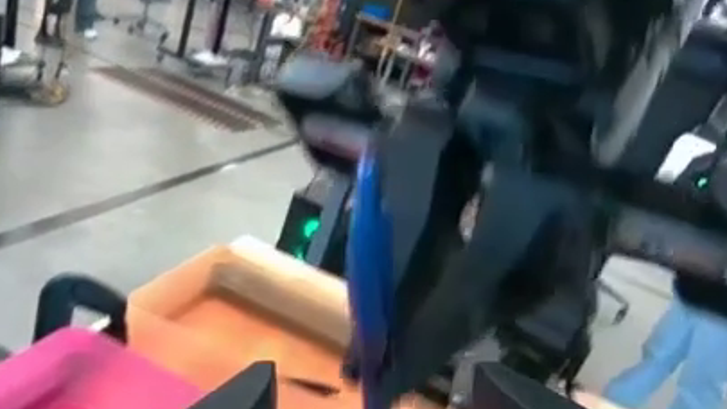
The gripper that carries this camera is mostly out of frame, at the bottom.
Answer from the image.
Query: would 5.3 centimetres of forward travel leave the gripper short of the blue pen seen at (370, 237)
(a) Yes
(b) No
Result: b
